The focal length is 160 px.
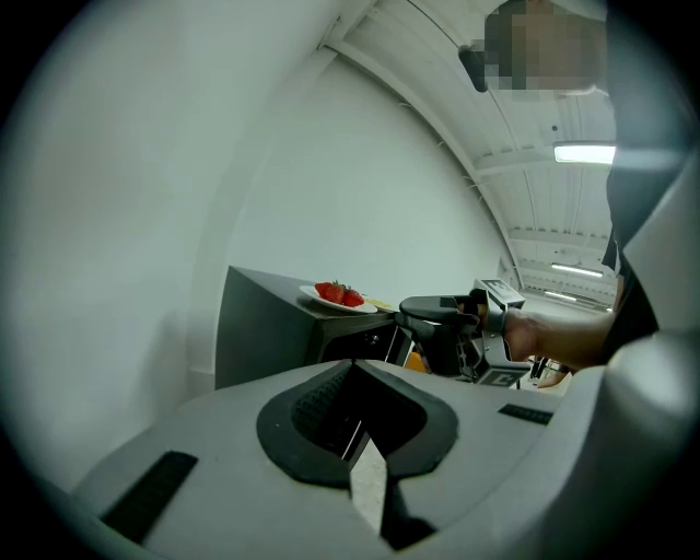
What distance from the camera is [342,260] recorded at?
102.3 cm

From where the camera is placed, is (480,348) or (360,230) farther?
(360,230)

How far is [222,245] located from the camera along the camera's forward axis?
0.68m

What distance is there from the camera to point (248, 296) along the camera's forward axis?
276 millimetres

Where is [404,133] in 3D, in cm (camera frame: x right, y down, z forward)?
(46.8, -126.1, 111.9)

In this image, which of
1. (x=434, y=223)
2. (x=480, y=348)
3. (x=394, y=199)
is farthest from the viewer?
(x=434, y=223)

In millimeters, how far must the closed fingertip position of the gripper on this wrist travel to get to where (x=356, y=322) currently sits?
137

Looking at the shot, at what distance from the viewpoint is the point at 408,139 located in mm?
1146

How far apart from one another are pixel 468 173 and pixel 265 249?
2340mm

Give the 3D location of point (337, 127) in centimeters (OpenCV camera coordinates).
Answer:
(-8.3, -100.0, 85.7)

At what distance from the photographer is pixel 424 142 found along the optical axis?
124.5cm

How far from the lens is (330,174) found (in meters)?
0.90

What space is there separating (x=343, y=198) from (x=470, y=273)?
199.4cm

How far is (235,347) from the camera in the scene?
29.8cm

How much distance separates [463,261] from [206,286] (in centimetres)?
238.5

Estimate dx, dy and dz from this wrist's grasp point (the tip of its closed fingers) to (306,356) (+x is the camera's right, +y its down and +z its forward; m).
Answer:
(-0.060, 0.039, 0.076)

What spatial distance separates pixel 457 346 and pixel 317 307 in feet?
0.70

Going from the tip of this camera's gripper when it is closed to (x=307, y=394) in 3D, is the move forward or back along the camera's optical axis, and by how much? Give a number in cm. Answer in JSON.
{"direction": "back", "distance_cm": 4.1}

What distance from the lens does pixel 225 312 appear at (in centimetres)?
34.7

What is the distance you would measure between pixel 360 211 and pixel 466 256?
63.18 inches

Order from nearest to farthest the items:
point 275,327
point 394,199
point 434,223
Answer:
1. point 275,327
2. point 394,199
3. point 434,223

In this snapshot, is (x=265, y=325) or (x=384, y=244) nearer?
(x=265, y=325)

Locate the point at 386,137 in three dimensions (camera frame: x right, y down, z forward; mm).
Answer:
(286, -1115, 1043)

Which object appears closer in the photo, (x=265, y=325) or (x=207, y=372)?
(x=265, y=325)

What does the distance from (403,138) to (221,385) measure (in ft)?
6.17

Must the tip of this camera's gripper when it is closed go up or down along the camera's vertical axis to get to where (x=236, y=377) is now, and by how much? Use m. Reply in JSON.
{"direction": "down", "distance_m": 0.165}

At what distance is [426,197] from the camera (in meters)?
1.32
